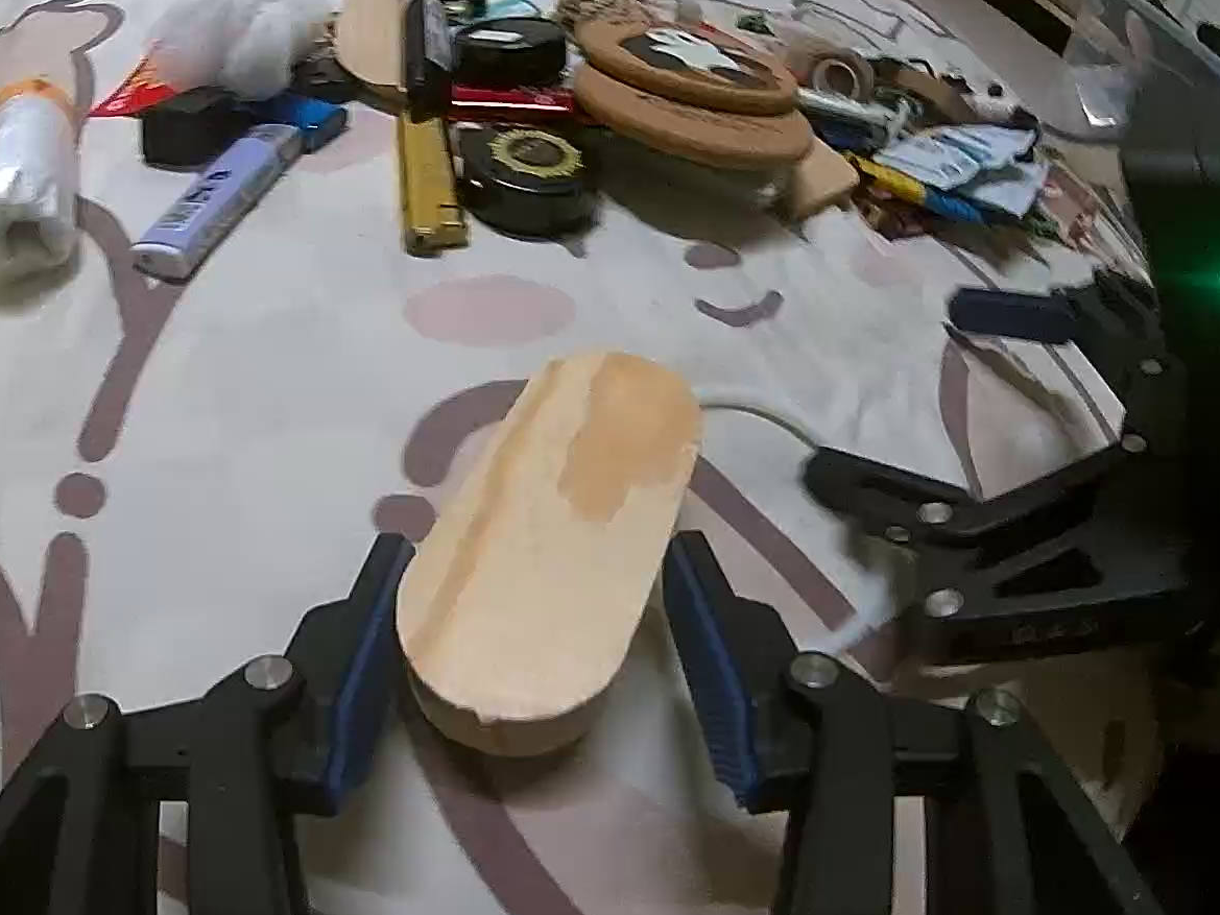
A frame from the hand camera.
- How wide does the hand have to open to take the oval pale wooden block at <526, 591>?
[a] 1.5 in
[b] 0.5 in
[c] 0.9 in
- [a] 1.5 in
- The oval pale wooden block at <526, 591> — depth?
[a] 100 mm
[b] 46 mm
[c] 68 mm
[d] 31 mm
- [a] 100 mm
